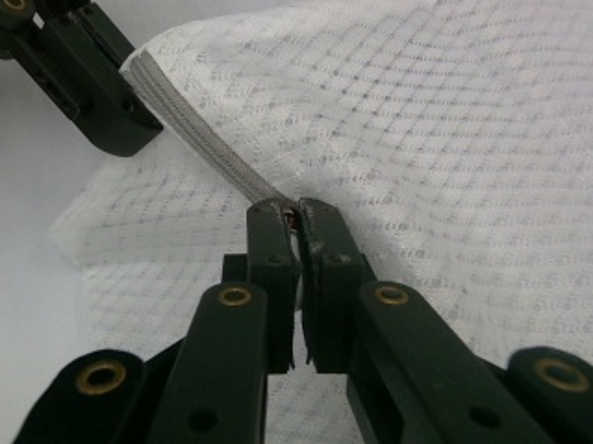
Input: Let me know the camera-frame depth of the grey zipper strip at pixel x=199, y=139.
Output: roughly 103 millimetres
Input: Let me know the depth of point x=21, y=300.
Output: roughly 151 millimetres
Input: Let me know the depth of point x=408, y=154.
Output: roughly 138 millimetres
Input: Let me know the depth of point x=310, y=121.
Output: roughly 117 millimetres
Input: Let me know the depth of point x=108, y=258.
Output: roughly 146 millimetres
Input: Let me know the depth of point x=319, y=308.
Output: roughly 76 millimetres
